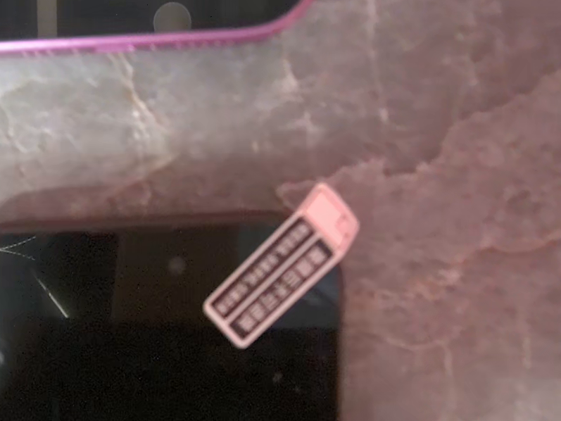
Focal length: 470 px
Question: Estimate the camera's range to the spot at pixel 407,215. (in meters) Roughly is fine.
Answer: Roughly 0.10 meters.

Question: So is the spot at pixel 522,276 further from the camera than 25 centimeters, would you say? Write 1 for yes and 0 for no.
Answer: 0

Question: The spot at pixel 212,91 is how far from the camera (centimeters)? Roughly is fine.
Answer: Roughly 9 centimeters.

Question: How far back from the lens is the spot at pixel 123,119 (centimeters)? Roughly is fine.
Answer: Roughly 8 centimeters.

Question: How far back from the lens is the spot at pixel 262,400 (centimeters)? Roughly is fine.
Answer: Roughly 9 centimeters.

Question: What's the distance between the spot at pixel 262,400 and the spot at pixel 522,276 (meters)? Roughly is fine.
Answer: Roughly 0.05 meters.

